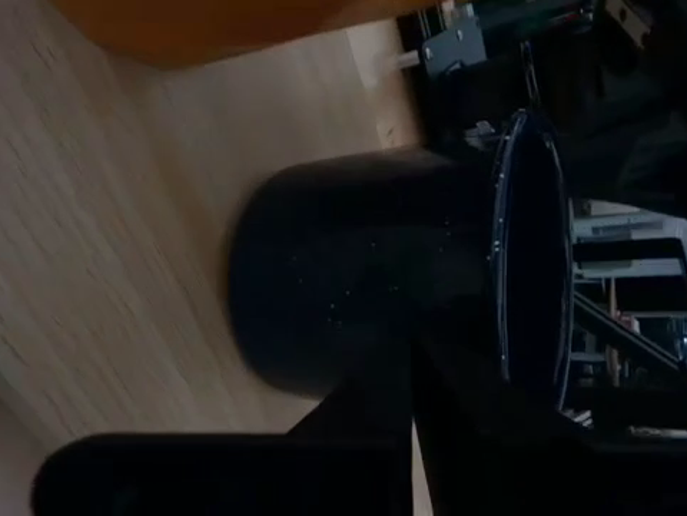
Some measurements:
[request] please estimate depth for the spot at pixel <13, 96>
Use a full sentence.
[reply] The estimated depth of the spot at pixel <13, 96> from the camera is 11.7 cm.
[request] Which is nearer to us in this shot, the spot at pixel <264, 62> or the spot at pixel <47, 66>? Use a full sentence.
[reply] Comparing how far the spot at pixel <264, 62> and the spot at pixel <47, 66> are from the camera, the nearer is the spot at pixel <47, 66>.
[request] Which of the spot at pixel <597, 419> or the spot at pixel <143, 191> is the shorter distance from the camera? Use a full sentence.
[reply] Out of the spot at pixel <597, 419> and the spot at pixel <143, 191>, closest to the camera is the spot at pixel <143, 191>.
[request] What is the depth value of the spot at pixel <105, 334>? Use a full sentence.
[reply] Seen from the camera, the spot at pixel <105, 334> lies at a depth of 13.2 cm.
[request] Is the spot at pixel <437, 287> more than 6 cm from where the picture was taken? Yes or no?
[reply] Yes.
